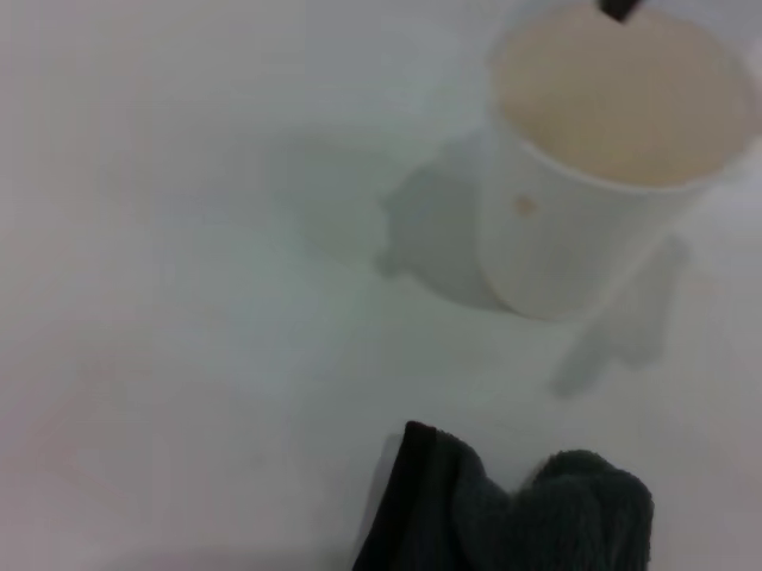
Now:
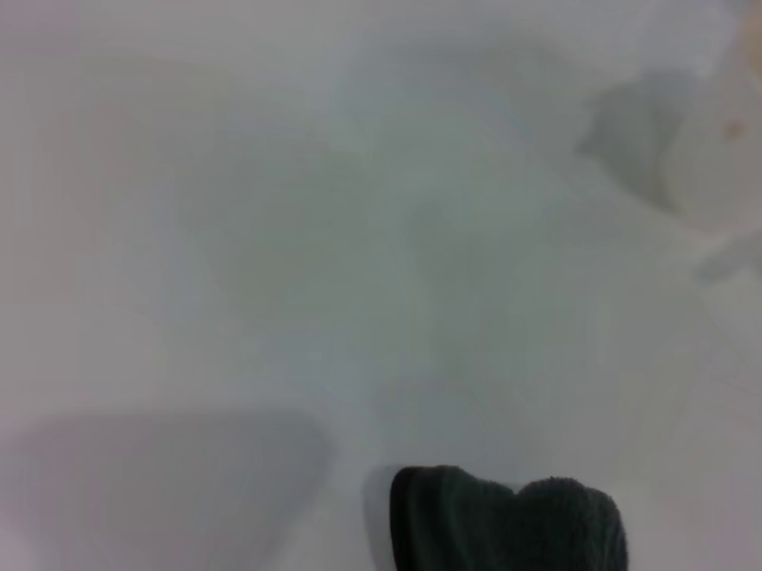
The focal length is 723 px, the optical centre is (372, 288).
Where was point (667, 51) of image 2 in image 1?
[470, 109]
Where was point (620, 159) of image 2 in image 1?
[446, 252]
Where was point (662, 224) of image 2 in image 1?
[515, 317]
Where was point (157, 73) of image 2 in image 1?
out of view
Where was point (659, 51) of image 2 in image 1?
[461, 112]
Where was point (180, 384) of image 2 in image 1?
out of view
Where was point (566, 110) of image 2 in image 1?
[368, 211]
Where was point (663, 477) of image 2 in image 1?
out of view
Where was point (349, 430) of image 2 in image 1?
out of view
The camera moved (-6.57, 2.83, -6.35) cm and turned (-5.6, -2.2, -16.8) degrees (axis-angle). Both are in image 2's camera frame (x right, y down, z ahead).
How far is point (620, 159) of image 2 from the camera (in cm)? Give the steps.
In image 1: (446, 252)
Lens distortion: small
With the camera's turn undone = (446, 252) rotated by (5.6, 2.2, 16.8) degrees = (492, 209)
Shift in x = 492 − 620 = -128 px
Pixels from centre = 492 − 372 = 120 px
Depth = (focal length × move right − pixels from centre × move ahead) ÷ shift = (723 × (-6.57) − 120 × (-6.35)) ÷ (-128) = (-4750.11 − (-762)) ÷ (-128) = -3988.11 ÷ (-128) = 31.2 cm
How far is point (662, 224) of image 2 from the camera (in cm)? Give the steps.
In image 1: (515, 317)
Lens distortion: small
With the camera's turn undone = (515, 317) rotated by (5.6, 2.2, 16.8) degrees = (539, 292)
Shift in x = 539 − 662 = -123 px
Pixels from centre = 539 − 372 = 167 px
Depth = (focal length × move right − pixels from centre × move ahead) ÷ shift = (723 × (-6.57) − 167 × (-6.35)) ÷ (-123) = (-4750.11 − (-1060.45)) ÷ (-123) = -3689.66 ÷ (-123) = 30.0 cm
